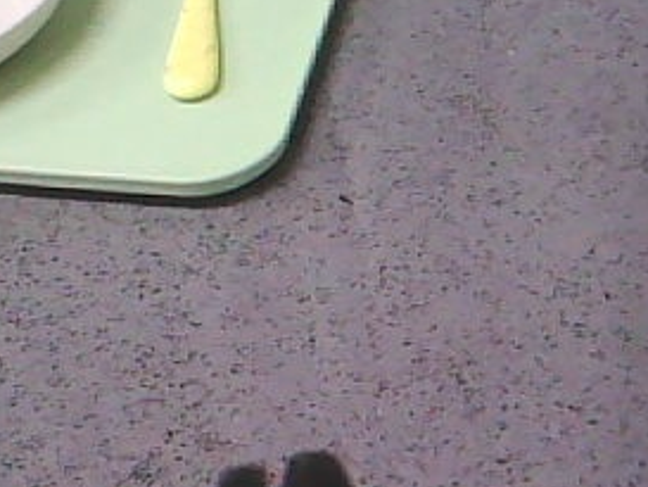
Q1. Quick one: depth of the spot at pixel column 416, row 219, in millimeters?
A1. 413 mm

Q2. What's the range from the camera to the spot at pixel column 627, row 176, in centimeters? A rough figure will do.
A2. 42 cm

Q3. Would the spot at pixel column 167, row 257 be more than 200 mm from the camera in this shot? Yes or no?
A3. yes

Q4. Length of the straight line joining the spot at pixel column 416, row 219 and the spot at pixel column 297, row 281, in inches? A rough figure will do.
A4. 2 in

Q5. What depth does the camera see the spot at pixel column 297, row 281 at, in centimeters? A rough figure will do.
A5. 39 cm

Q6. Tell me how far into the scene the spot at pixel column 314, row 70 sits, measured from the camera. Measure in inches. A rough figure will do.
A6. 19 in

